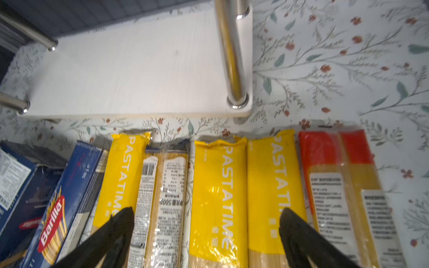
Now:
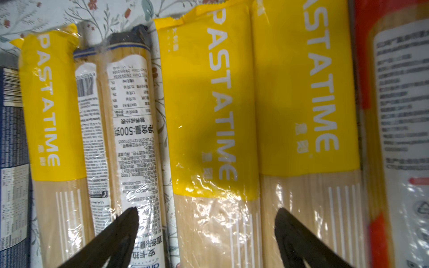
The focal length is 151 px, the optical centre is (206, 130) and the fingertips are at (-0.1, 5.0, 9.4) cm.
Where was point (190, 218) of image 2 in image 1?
out of view
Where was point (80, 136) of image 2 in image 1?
[136, 200]
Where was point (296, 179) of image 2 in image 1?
[270, 256]
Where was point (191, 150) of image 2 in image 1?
[206, 223]
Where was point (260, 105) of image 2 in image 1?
[249, 202]
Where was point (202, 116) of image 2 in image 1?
[215, 202]
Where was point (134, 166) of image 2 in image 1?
[167, 227]
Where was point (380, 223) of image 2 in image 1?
out of view
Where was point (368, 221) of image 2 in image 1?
out of view
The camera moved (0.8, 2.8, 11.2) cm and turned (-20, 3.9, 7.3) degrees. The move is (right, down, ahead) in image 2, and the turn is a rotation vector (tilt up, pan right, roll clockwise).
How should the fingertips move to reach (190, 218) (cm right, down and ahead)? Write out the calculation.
Match in image 1: out of view, so can't triangulate
Estimated depth ≈ 14.3 cm
Right of the camera ≈ -1.5 cm
Down from the camera ≈ 7.8 cm
From the fingertips = (right, down, depth) - fingertips = (-1.5, 7.8, 14.3) - (-0.1, 5.0, 9.4) = (-1.4, 2.8, 4.9) cm
Between the fingers? no
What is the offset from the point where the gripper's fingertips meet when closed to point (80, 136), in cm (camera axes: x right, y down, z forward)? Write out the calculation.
Match in image 1: (136, 200)
Lens distortion: small
With the camera's turn undone = (136, 200) rotated by (20, -3.9, -7.3) degrees = (137, 152)
Parallax in x = 137 - 80 = 57 px
Pixels from centre = 137 - 206 = -69 px
Depth = (focal length · move right - pixels from centre · move ahead) / parallax = (151 · 0.8 - (-69) · 11.2) / 57 = (120.8 - (-772.8)) / 57 = 893.6 / 57 = 15.7 cm
Right of the camera = (x - centre x) · depth / focal length = (80 - 206) · 15.7 / 151 = -13.1 cm
Down from the camera = (y - centre y) · depth / focal length = (136 - 130) · 15.7 / 151 = 0.6 cm
From the fingertips = (right, down, depth) - fingertips = (-13.1, 0.6, 15.7) - (-0.1, 5.0, 9.4) = (-13.0, -4.4, 6.3) cm
Between the fingers? no
